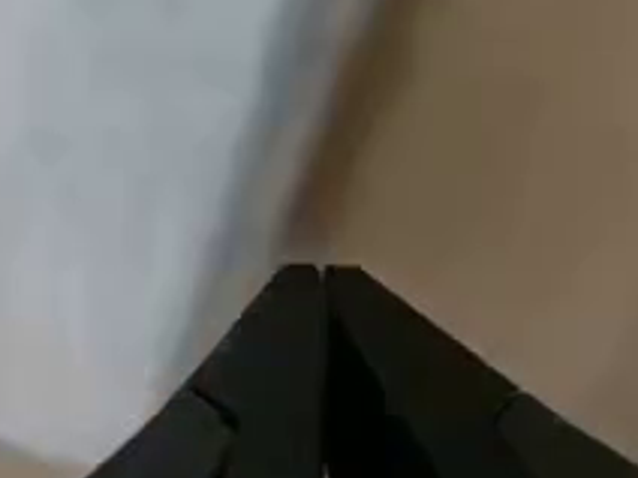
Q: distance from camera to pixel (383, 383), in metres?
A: Around 0.080 metres.
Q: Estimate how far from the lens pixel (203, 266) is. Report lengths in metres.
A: Depth: 0.111 metres.
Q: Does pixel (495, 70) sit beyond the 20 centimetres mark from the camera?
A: No
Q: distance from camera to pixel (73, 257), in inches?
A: The depth is 4.3 inches.
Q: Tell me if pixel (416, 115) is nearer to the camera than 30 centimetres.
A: Yes
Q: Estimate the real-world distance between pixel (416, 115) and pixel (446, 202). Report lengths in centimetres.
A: I'd say 1.1 centimetres.
